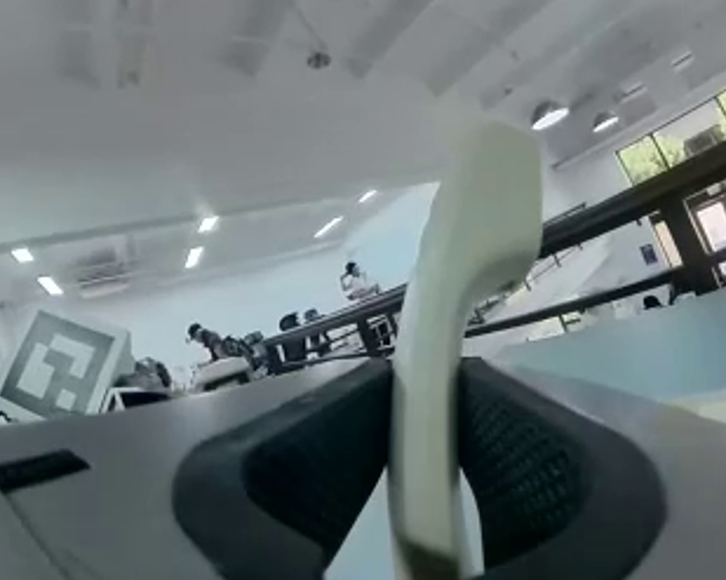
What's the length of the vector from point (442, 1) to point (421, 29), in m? 0.48m.
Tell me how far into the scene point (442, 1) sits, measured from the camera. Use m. 3.04m.
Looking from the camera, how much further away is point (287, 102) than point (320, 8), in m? 0.92m.
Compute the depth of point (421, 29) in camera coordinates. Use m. 3.47m.
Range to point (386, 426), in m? 0.11m.
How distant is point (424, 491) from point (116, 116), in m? 3.97m.
